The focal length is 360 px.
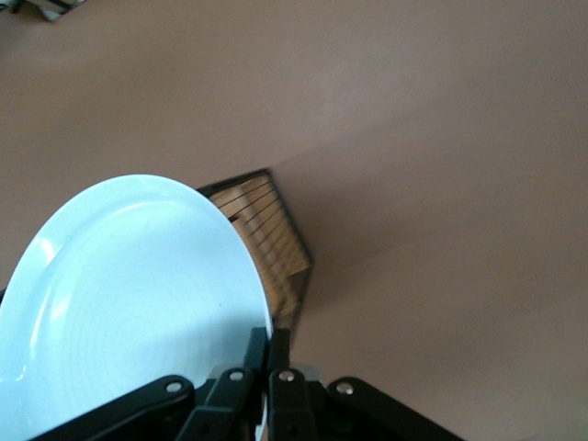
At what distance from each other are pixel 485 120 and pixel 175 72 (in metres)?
0.432

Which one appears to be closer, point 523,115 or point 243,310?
point 243,310

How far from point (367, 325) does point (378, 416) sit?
0.477 meters

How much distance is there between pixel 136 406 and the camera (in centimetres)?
10.2

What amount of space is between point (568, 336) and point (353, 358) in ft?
1.029

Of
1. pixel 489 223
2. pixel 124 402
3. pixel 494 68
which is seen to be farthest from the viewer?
pixel 489 223

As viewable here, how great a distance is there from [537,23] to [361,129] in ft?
0.798

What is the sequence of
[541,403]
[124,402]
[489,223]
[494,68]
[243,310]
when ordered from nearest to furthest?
[124,402], [243,310], [494,68], [489,223], [541,403]

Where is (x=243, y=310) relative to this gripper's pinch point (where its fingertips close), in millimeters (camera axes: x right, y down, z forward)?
(-17, -12, 27)

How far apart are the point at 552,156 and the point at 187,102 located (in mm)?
505

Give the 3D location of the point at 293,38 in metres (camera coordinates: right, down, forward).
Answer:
(-0.004, -0.247, 0.476)

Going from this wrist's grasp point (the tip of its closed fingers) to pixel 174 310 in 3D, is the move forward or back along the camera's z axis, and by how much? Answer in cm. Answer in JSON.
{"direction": "forward", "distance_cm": 3.4}

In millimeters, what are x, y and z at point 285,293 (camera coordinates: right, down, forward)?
(-12, 76, 376)

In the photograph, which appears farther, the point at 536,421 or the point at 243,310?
the point at 536,421

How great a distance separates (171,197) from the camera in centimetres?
19.1

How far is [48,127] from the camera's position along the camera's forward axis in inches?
21.81

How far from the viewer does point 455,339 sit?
53.7 centimetres

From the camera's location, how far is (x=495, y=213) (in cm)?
48.9

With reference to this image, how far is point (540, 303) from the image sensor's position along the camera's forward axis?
50.7 centimetres

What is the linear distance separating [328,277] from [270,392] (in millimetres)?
439

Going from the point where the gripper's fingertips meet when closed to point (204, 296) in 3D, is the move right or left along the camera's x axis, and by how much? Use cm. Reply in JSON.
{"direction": "left", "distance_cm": 4.0}

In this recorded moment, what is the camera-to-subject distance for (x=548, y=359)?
524 millimetres

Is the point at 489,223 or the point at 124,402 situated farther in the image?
the point at 489,223

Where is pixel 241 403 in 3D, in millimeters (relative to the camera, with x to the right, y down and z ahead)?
(-16, 53, 104)

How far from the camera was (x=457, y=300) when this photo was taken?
1.718 feet

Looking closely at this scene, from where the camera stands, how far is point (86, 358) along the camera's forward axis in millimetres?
205

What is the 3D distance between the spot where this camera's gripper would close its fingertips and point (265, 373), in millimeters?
26
